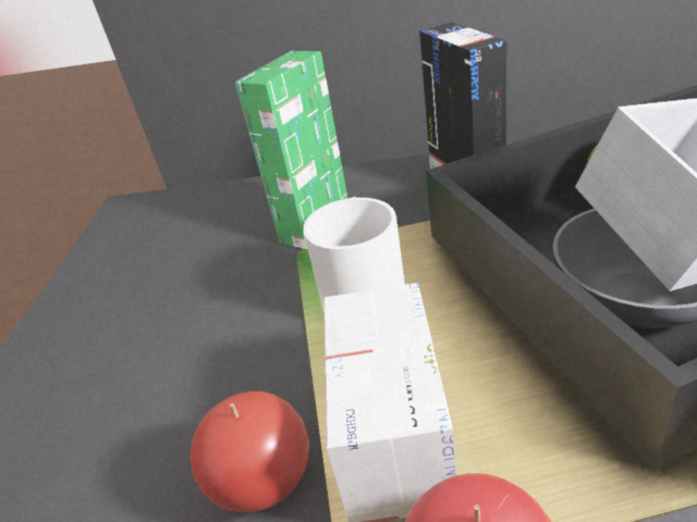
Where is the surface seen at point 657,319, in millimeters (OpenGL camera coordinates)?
(213, -40, -381)

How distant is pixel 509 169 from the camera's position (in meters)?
0.548

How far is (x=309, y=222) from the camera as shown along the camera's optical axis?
47.2cm

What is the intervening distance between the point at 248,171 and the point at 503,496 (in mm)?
794

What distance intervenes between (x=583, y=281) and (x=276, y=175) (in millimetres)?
294

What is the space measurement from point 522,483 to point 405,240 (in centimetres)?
28.2

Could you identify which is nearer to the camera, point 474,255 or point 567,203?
point 474,255

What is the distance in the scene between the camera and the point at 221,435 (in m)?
0.333

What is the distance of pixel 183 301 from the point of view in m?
0.553

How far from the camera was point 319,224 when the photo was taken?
487 mm

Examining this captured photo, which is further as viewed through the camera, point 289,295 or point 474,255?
point 289,295

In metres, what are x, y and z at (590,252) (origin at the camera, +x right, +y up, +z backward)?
(0.209, 0.007, -0.480)

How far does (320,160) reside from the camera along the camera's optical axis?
578 mm

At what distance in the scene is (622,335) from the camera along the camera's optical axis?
32.6cm

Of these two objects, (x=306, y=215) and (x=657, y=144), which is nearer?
(x=657, y=144)

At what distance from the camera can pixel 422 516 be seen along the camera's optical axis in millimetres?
269

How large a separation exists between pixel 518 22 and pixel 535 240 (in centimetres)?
44.9
